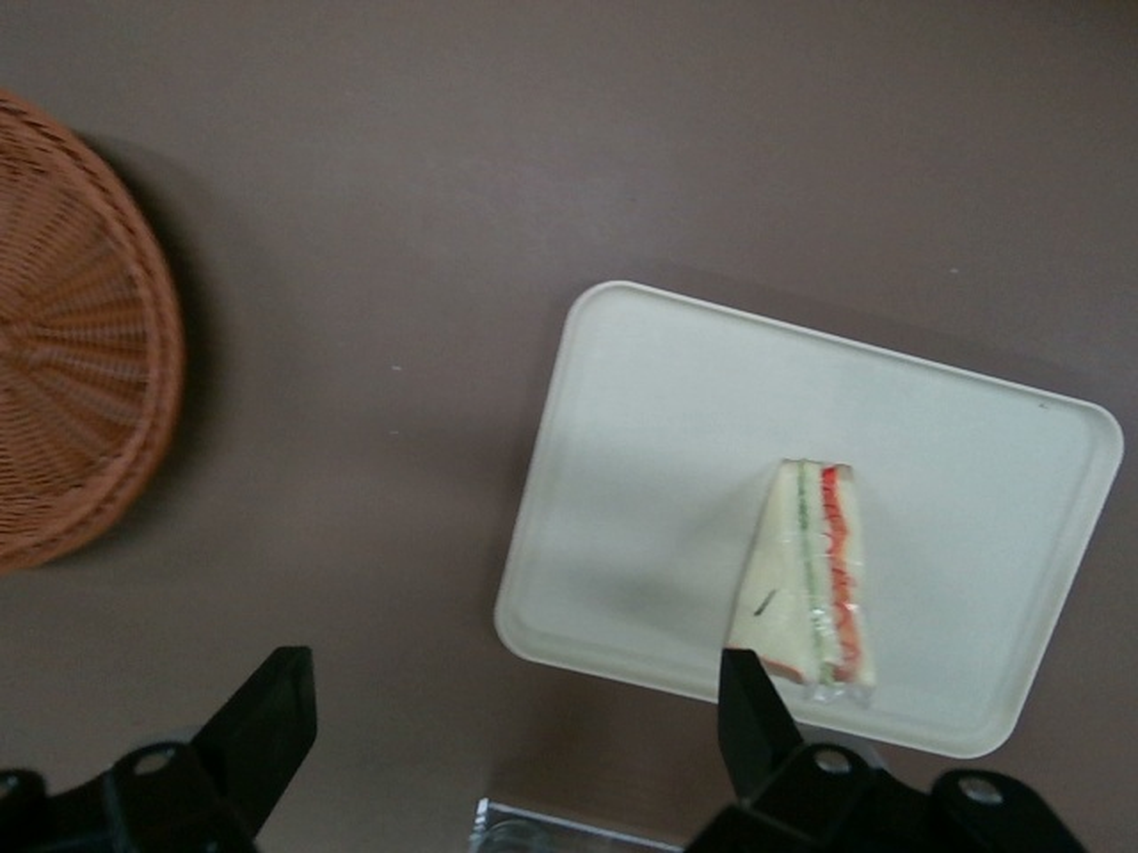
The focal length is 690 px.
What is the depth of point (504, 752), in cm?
50.4
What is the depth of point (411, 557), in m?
0.48
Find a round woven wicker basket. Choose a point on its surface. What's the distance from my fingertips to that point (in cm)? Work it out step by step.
Where the fingertips would meet: at (522, 656), depth ≈ 16.3 cm
Round woven wicker basket: at (89, 302), depth ≈ 43.6 cm
Forward = object depth - fingertip depth = 43.6 - 16.3 = 27.3 cm
Right of the fingertips ≈ -29.6 cm
Down from the fingertips ≈ -13.7 cm
Total distance = sqrt(forward^2 + right^2 + down^2) = sqrt(27.3^2 + (-29.6)^2 + (-13.7)^2) = 42.5 cm
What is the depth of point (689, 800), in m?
0.51
